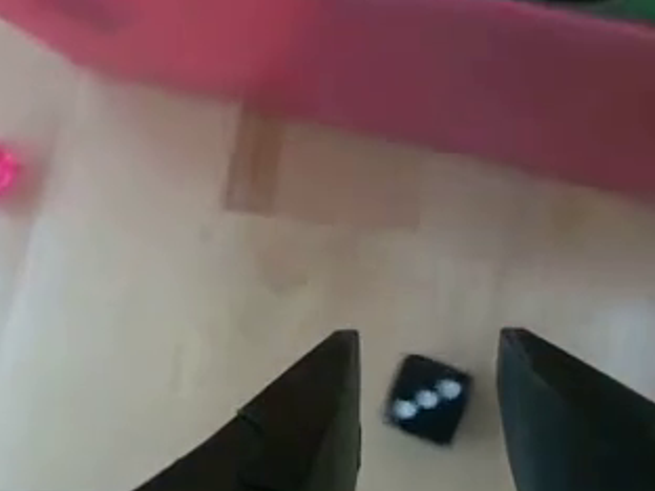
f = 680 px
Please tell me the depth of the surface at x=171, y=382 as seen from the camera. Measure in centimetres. 14.3 centimeters
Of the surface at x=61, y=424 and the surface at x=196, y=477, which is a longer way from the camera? The surface at x=61, y=424
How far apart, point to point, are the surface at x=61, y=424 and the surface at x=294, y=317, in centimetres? 5.4 centimeters
